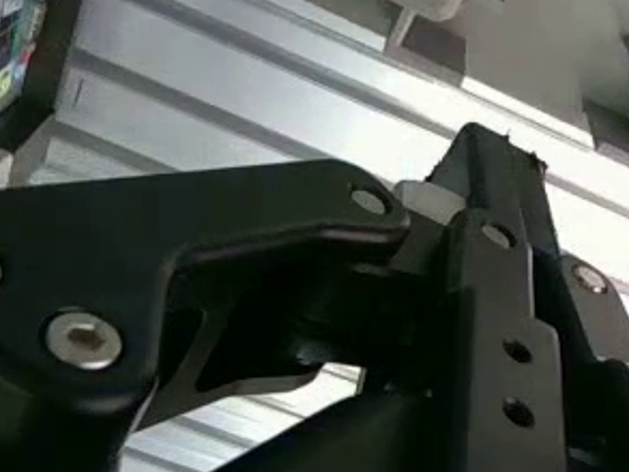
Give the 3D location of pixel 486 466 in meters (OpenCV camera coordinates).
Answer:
(0.016, 0.021, 0.076)

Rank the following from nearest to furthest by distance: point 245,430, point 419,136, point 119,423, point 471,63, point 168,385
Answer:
point 119,423 → point 168,385 → point 471,63 → point 419,136 → point 245,430

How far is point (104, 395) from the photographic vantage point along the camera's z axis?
7.3 cm

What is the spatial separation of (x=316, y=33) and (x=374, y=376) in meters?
0.272

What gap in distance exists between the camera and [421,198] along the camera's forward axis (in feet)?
0.451

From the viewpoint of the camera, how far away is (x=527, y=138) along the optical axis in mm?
377

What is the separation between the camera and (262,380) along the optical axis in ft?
0.377

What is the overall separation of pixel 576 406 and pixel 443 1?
12.5cm

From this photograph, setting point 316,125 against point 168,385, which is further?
point 316,125

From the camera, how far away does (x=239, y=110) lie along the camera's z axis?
0.392 metres

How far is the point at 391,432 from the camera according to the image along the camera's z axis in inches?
3.42

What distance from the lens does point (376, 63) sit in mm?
369

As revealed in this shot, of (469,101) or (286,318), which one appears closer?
(286,318)

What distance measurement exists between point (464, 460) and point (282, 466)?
0.016 m

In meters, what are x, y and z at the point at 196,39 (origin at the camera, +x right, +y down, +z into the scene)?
(-0.050, -0.085, 0.377)

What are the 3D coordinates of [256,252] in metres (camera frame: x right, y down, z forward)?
(-0.006, 0.002, 0.101)

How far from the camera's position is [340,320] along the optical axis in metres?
0.113

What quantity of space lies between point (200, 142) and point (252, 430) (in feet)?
0.608

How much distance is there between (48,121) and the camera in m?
0.384

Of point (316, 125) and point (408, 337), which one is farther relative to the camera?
point (316, 125)

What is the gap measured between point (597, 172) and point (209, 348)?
31.2 cm

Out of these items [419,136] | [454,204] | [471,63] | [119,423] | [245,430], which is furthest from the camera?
[245,430]

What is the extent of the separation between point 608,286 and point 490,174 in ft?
0.097
